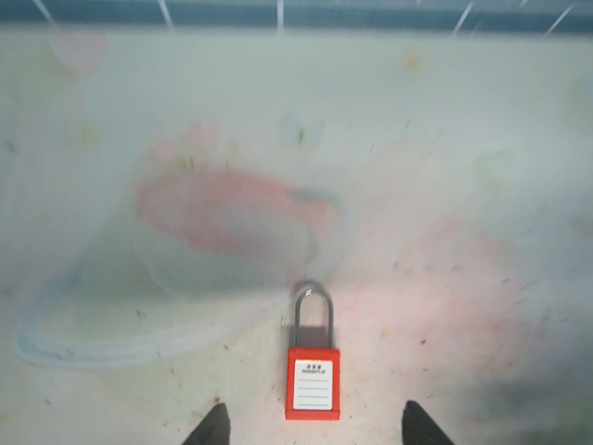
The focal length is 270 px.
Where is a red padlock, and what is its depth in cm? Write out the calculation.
Location: (314, 363)
Edges: (288, 351), (339, 351)
Span in pixels = 339 − 288 = 51 px
Actual span ≈ 3.7 cm
Distance from the camera = focal length × actual span ÷ span in pixels = 270 × 3.7 ÷ 51 = 19.6 cm
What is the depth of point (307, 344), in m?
0.217
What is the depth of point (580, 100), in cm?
29.3
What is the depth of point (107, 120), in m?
0.250
